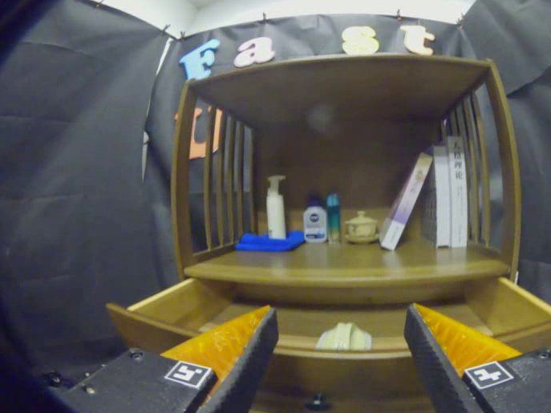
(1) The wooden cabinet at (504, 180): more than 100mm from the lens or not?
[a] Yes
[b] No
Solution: a
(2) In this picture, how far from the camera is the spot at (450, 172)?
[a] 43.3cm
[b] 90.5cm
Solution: a
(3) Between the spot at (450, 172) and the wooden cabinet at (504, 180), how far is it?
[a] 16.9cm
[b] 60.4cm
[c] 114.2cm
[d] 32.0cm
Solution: a
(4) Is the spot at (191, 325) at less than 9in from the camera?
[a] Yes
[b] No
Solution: b
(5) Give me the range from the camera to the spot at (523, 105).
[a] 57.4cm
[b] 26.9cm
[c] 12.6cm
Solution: a
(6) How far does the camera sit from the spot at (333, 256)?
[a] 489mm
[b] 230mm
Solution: a
